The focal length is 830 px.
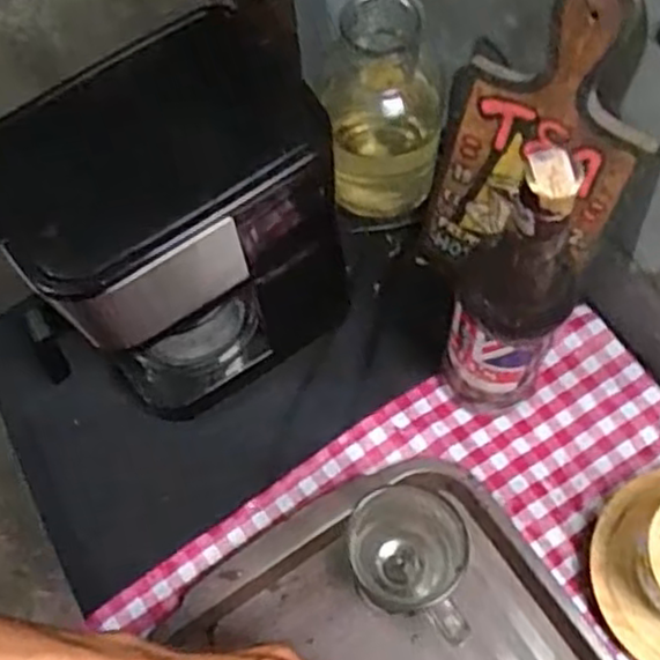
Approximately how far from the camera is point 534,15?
23.65 inches

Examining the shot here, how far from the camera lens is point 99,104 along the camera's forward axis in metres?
0.504

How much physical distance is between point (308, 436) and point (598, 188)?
29.3 centimetres

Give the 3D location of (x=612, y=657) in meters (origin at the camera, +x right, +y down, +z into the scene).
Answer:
(0.202, 0.234, 0.582)

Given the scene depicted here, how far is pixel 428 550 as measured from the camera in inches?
22.52

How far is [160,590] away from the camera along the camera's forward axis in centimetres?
62.3

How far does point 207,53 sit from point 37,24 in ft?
3.968

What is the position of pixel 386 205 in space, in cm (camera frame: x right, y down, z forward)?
(4.9, -10.9, 72.3)

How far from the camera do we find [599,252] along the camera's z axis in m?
0.615

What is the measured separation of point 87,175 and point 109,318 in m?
0.082

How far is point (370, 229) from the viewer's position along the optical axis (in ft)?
2.386

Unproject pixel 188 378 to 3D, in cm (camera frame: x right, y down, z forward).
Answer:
(-11.1, 3.8, 65.5)

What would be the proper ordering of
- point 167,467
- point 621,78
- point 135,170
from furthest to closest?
point 167,467, point 621,78, point 135,170

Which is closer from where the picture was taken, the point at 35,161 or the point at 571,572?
the point at 35,161

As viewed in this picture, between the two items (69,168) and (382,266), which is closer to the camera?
(69,168)

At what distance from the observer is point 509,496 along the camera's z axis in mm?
634

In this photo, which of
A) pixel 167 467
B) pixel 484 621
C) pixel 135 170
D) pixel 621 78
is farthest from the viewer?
pixel 167 467

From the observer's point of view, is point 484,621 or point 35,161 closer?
point 35,161

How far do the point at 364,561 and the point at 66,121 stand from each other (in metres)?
0.346

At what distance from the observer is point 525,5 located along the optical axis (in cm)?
60.4

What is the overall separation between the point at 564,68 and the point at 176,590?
462 millimetres

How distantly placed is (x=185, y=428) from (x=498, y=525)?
26.2 cm

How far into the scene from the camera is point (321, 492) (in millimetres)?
643
